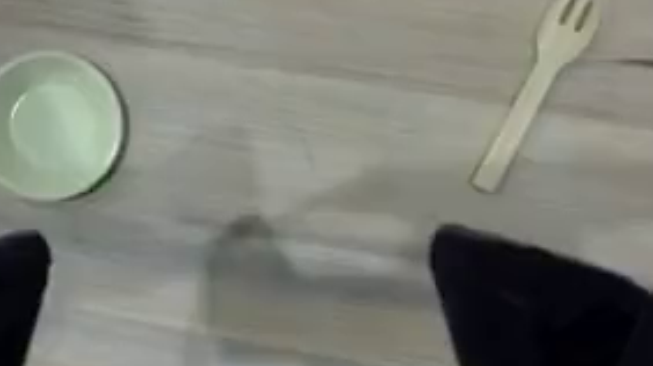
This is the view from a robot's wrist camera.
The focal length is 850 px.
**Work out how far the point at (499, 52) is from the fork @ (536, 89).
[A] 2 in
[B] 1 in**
[B] 1 in

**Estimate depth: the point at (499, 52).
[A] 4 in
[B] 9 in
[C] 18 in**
[C] 18 in

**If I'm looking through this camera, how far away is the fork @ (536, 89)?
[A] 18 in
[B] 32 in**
[A] 18 in

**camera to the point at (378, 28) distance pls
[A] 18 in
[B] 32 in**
[A] 18 in

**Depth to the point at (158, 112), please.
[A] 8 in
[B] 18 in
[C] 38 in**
[B] 18 in

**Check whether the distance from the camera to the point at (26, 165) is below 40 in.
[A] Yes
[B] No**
[A] Yes

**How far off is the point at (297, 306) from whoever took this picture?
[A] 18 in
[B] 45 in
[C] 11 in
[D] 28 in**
[A] 18 in

